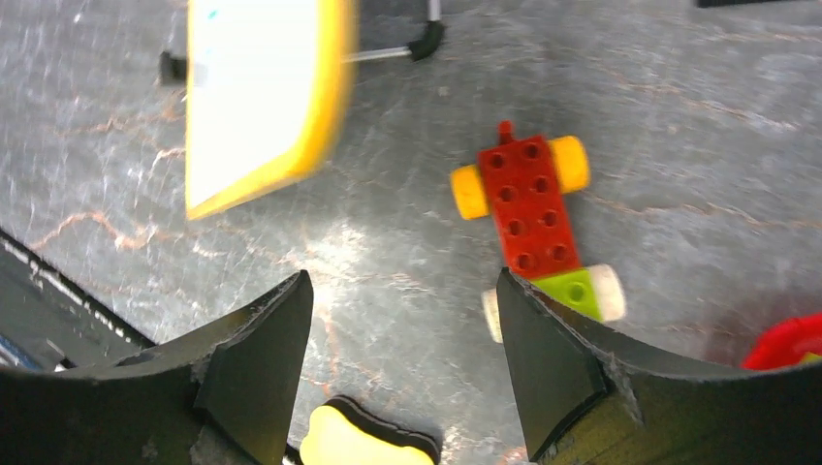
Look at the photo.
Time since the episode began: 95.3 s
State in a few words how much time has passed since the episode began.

95.3 seconds

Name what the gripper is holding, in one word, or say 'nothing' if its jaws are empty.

Nothing

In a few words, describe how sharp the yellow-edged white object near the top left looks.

Blurry along its right edge

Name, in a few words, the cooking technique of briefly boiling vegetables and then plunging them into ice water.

Blanching

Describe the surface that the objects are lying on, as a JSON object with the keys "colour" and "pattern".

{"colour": "grey", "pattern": "marbled, with pale and brownish veins"}

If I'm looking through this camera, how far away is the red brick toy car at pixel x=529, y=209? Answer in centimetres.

Around 19.3 centimetres

